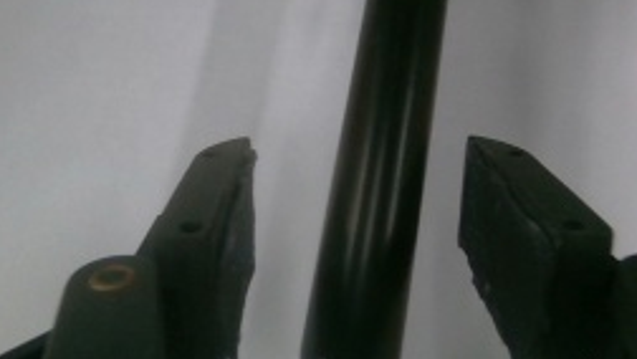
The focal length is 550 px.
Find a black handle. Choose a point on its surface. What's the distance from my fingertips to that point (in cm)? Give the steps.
Where the fingertips would meet: at (353, 183), depth ≈ 11.4 cm
Black handle: at (352, 342), depth ≈ 8.7 cm
Ahead = object depth − fingertip depth = 8.7 − 11.4 = -2.7 cm
Right of the fingertips ≈ -0.2 cm
Down from the fingertips ≈ 2.3 cm
Total distance = √(ahead² + right² + down²) = √((-2.7)² + (-0.2)² + 2.3²) = 3.6 cm
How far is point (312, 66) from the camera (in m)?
0.164
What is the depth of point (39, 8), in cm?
15.6
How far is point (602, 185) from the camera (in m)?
0.169
